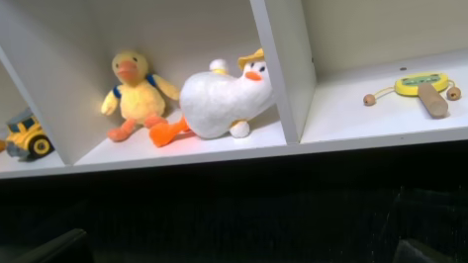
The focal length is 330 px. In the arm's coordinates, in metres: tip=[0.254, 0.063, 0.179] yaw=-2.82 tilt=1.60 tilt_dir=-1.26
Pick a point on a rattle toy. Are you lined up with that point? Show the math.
Rattle toy: at (422, 85)
Going straight down, the gripper lands: below the image
Error right in the image ≈ 0.169 m
Error up in the image ≈ 0.262 m
Image right, in the arm's axes = (cos(yaw), sin(yaw)) = (cos(-2.82), sin(-2.82)) = (-0.949, -0.316)
Image up, in the arm's axes = (-sin(yaw), cos(yaw)) = (0.316, -0.949)
Move = error right × image right + error up × image up = 0.169 × (-0.949, -0.316) + 0.262 × (0.316, -0.949) = (-0.078, -0.302) m
New position = tip + move = (0.254, 0.063) + (-0.078, -0.302) = (0.176, -0.239) m
Length of the move = √((-0.078)² + (-0.302)²) = 0.312 m
Lined up (within 0.02 m)? 0.312 ≥ 0.02, so no
